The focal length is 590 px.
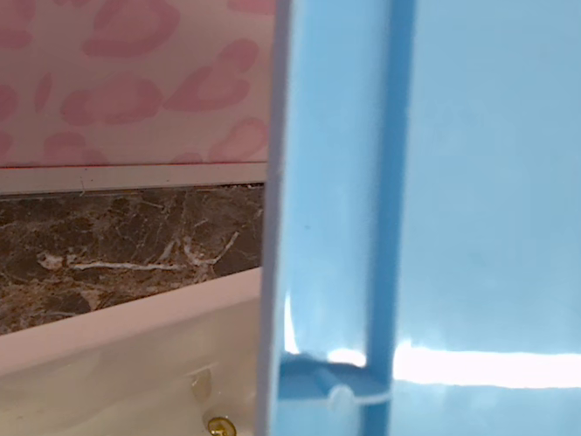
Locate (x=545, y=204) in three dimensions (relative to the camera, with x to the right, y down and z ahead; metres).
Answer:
(0.049, -0.002, 0.119)

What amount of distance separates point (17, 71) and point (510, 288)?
342 millimetres

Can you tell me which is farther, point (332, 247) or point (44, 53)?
point (44, 53)

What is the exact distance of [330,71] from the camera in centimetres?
10.2

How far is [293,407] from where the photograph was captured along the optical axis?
103mm

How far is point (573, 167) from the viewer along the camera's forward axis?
12.1 centimetres

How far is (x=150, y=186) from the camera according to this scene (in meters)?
0.482

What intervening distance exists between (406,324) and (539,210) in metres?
0.034

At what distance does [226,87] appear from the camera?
0.465 metres

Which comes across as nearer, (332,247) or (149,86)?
(332,247)

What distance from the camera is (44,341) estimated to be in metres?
0.189

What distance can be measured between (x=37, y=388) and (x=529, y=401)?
163mm

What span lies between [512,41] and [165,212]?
37.7 centimetres

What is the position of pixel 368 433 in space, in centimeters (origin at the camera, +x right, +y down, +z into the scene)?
(1.4, 3.9, 11.3)

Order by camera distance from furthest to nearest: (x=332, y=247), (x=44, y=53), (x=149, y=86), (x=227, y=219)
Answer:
(x=227, y=219) > (x=149, y=86) > (x=44, y=53) > (x=332, y=247)

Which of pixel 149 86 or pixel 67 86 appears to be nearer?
pixel 67 86

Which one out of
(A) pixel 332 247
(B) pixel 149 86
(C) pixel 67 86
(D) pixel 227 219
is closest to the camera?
(A) pixel 332 247

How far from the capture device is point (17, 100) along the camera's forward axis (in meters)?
0.382

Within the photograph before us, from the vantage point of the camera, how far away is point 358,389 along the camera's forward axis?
10.8cm

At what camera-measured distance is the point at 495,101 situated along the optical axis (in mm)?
114

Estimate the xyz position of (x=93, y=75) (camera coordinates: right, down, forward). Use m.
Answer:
(-0.136, -0.090, 0.395)

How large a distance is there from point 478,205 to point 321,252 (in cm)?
3.3

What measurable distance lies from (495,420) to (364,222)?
48 mm
